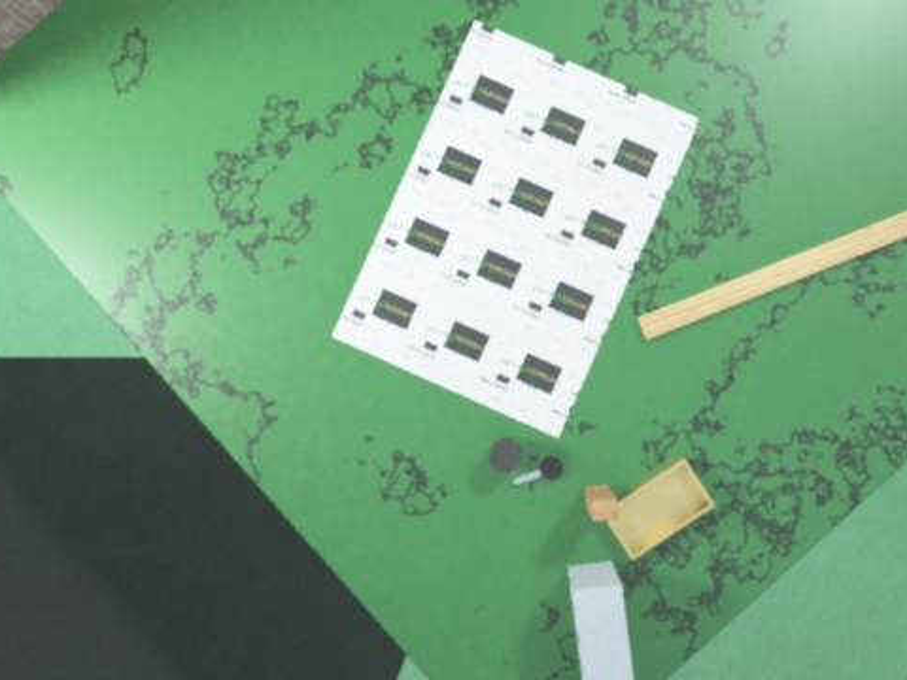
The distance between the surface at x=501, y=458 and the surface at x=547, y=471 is 1.8 in.
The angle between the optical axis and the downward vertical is 6°.
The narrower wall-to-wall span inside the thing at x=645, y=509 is 1.6 in.
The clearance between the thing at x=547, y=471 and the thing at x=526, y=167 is 0.6 in.
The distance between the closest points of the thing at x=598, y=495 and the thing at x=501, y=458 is 2.3 in.
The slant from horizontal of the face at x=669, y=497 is 0°.
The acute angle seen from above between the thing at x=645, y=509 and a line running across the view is 33°.
